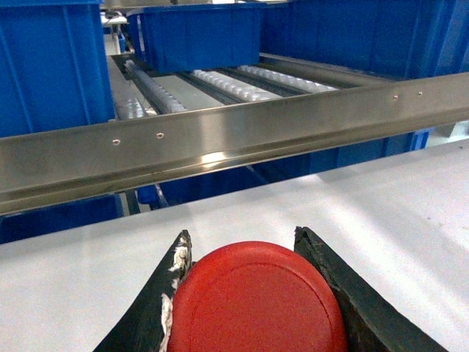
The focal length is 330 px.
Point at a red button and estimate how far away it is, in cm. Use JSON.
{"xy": [252, 297], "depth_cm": 7.0}
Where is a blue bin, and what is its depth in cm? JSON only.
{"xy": [177, 38], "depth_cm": 86.9}
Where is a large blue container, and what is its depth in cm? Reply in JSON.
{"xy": [28, 61], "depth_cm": 35.9}
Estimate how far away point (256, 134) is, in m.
0.50
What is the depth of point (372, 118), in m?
0.58
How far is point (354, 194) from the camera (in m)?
0.59
